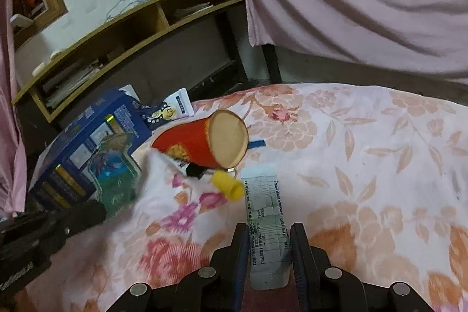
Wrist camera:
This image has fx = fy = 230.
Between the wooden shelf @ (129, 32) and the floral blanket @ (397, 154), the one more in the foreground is the floral blanket.
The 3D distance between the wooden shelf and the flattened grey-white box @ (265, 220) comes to 1.029 m.
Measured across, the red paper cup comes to 0.041 m.
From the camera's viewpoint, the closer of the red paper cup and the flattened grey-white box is the flattened grey-white box.
